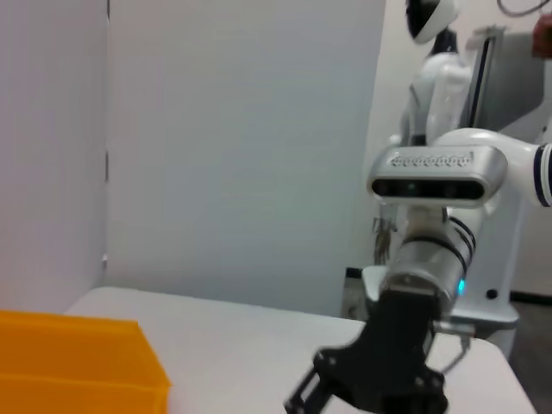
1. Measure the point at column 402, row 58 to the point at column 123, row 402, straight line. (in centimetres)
About 241.0 cm
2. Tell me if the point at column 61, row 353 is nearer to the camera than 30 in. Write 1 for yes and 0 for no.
1
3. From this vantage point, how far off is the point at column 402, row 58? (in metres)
About 2.568 m
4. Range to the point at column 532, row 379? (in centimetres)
About 218.9 cm
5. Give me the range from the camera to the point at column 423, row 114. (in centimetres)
About 195.8 cm
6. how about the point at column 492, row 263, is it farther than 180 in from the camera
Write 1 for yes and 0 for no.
0
